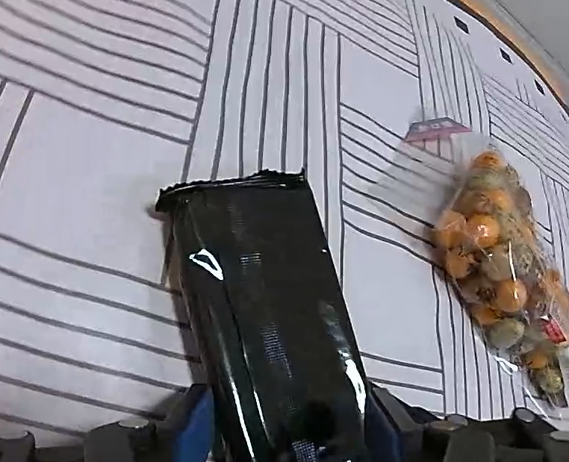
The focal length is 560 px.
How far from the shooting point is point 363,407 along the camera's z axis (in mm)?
155

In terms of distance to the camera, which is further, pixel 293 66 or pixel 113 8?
pixel 293 66

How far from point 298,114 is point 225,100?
38 millimetres

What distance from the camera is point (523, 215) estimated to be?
0.271 meters

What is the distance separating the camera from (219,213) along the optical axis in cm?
16.7

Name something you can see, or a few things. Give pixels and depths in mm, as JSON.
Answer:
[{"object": "bench", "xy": [56, 110], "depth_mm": 170}, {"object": "black packet", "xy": [272, 333], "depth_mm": 157}]

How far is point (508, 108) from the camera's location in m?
0.397

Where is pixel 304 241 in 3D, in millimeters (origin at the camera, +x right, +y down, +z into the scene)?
(6, 3, 176)

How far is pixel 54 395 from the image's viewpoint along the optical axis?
0.135 meters

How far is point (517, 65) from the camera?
458mm

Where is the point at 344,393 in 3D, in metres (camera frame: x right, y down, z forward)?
(0.017, 0.047, 0.156)

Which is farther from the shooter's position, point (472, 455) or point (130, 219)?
point (130, 219)

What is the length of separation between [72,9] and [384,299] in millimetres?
171

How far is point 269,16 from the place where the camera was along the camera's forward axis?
0.856 feet

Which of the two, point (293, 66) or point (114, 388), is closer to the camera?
point (114, 388)

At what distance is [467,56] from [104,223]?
1.057ft

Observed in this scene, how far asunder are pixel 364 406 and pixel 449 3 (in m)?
0.387

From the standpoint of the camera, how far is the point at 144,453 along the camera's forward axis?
0.325 feet
